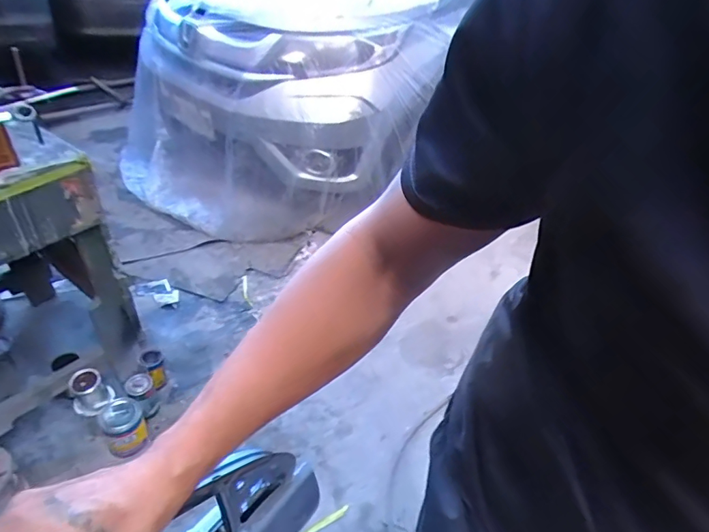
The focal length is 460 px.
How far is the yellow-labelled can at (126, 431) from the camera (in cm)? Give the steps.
Endpoints: (113, 400), (135, 454)
Real span ≈ 16.1 cm
Span in the image = √((135 − 113)² + (454 − 400)²) = 58 px
Distance = focal length × real span ÷ span in the image = 460 × 16.1 ÷ 58 = 127.7 cm
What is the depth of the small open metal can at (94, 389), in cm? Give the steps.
Endpoints: (72, 374), (101, 410)
Real span ≈ 12.7 cm
Span in the image = √((101 − 72)² + (410 − 374)²) = 46 px
Distance = focal length × real span ÷ span in the image = 460 × 12.7 ÷ 46 = 127.0 cm
